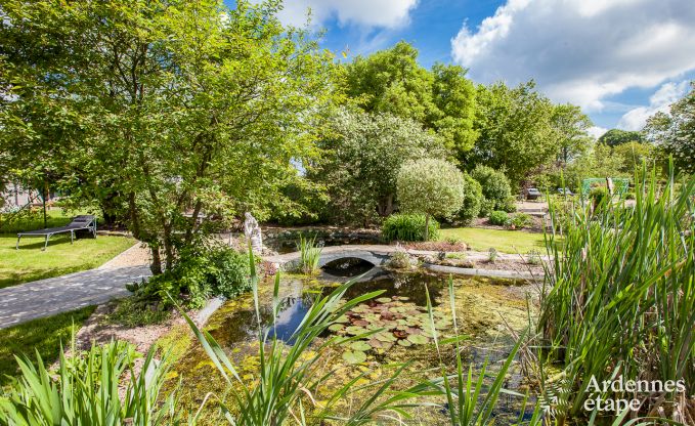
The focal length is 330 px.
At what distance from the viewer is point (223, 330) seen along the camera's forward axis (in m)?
5.31

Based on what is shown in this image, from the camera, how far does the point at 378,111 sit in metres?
19.3

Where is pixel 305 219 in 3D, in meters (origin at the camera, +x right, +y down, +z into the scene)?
(-2.28, 0.36, 17.94)

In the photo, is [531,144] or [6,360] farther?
[531,144]

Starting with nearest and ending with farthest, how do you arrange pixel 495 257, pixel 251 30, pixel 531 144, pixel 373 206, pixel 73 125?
pixel 73 125
pixel 251 30
pixel 495 257
pixel 373 206
pixel 531 144

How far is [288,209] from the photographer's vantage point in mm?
6691

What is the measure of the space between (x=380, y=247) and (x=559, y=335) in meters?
8.52

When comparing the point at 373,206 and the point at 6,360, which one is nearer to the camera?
the point at 6,360

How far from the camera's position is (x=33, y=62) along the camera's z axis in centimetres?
557

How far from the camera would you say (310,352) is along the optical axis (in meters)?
4.51

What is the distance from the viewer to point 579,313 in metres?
2.46

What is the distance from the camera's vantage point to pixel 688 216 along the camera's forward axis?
88.9 inches

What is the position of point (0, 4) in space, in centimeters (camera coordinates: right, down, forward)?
(-508, -305, 483)

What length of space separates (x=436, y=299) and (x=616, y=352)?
182 inches

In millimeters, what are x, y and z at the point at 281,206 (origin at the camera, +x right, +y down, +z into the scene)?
(-1266, -129, 6383)

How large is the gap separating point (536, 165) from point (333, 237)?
1490cm

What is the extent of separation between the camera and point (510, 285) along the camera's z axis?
7.75 metres

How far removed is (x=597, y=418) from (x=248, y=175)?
4930 millimetres

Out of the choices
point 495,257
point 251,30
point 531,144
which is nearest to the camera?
point 251,30

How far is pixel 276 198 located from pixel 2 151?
382 centimetres

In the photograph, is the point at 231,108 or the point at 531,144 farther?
the point at 531,144

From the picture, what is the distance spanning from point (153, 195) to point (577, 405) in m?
5.61

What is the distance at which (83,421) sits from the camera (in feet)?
5.00
